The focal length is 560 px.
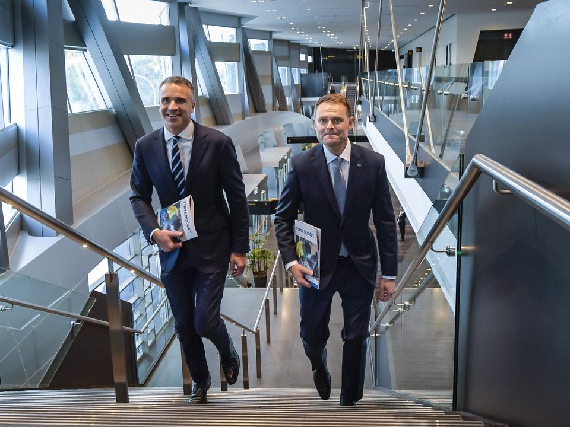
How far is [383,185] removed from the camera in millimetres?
2692

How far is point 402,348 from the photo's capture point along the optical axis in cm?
415

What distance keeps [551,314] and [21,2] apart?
10285 millimetres

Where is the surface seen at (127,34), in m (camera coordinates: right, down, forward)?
(-4.22, -4.79, 14.96)

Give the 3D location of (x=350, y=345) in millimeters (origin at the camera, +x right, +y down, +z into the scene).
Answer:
(344, 699, 2960)

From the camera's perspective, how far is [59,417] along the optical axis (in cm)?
216

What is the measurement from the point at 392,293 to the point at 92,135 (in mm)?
11111

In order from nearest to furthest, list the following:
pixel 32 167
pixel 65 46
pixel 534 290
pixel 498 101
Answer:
pixel 534 290 < pixel 498 101 < pixel 32 167 < pixel 65 46

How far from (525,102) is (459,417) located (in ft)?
4.15

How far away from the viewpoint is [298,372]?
6.96 m

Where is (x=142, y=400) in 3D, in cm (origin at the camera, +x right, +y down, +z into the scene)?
(-80, 105, 314)

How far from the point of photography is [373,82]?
11840 millimetres

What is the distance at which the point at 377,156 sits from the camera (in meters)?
2.65

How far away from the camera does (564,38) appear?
164 cm

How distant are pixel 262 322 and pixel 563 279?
300 inches

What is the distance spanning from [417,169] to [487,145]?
3.25 metres

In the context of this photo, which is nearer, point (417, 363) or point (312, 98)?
point (417, 363)

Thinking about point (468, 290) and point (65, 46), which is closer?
point (468, 290)

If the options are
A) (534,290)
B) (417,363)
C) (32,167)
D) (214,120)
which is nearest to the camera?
(534,290)

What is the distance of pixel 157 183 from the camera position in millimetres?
2807

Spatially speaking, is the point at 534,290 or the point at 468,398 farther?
the point at 468,398

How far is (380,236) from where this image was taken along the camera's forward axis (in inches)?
108

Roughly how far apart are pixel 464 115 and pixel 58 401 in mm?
3261
